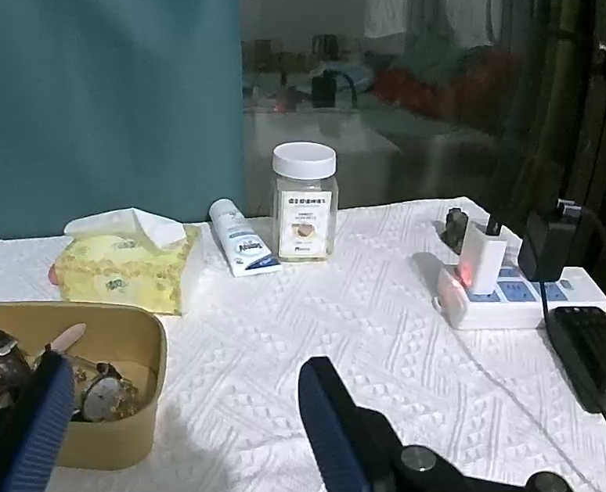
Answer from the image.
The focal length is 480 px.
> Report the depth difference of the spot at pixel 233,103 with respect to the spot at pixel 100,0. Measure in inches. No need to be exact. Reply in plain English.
Around 4 inches deeper.
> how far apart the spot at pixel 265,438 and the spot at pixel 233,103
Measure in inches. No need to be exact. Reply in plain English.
It's about 13 inches.
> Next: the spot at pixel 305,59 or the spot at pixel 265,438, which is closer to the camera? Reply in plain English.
That's the spot at pixel 265,438.
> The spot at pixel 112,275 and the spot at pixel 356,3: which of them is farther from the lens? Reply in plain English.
The spot at pixel 356,3 is farther.
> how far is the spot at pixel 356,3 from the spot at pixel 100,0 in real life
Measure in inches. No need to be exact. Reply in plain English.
Estimated: 39 inches.
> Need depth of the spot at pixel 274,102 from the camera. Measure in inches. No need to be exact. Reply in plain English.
Its depth is about 41 inches.
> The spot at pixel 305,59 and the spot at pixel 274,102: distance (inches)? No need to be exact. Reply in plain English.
About 9 inches.
